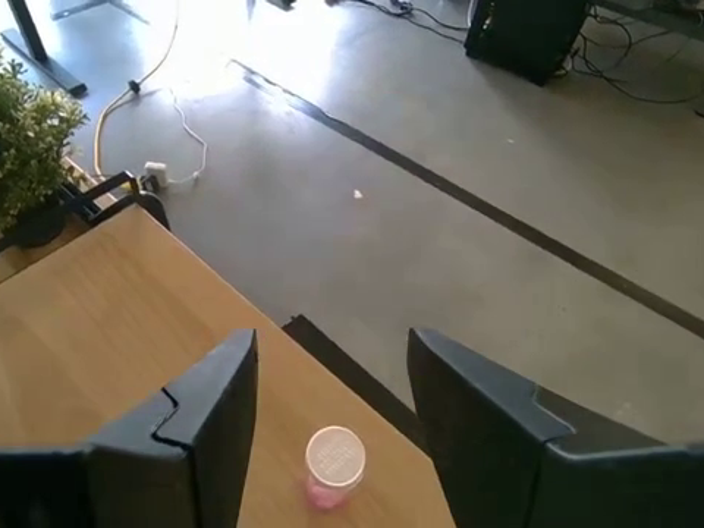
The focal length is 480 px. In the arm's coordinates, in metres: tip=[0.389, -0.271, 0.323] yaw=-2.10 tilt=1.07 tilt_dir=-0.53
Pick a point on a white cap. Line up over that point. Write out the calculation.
White cap: at (336, 448)
Spot straight below the gripper: (314, 526)
Gap right in the image ≈ 0.009 m
Gap up in the image ≈ 0.019 m
Image right, in the arm's axes = (cos(yaw), sin(yaw)) = (cos(-2.10), sin(-2.10)) = (-0.505, -0.863)
Image up, in the arm's axes = (-sin(yaw), cos(yaw)) = (0.863, -0.505)
Move = gap right × image right + gap up × image up = 0.009 × (-0.505, -0.863) + 0.019 × (0.863, -0.505) = (0.012, -0.017) m
Target = tip + move = (0.389, -0.271) + (0.012, -0.017) = (0.401, -0.288) m
Length of the move = √(0.012² + (-0.017)²) = 0.021 m
Lined up before the move (within 0.02 m)? 0.021 ≥ 0.02, so no
